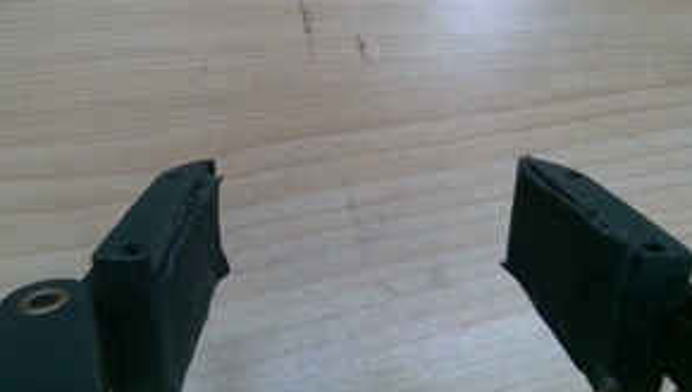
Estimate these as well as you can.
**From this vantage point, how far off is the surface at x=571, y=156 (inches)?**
Estimated at 7.7 inches.

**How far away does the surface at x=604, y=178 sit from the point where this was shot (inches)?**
It's roughly 7.6 inches from the lens.

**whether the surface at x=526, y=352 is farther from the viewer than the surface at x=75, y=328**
yes

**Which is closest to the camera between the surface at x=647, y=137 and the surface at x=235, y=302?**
The surface at x=235, y=302, it seems.

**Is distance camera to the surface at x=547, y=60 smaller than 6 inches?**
no

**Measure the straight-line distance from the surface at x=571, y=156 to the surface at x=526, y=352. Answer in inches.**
approx 3.1 inches

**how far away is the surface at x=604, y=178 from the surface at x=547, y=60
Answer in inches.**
That's roughly 2.3 inches.

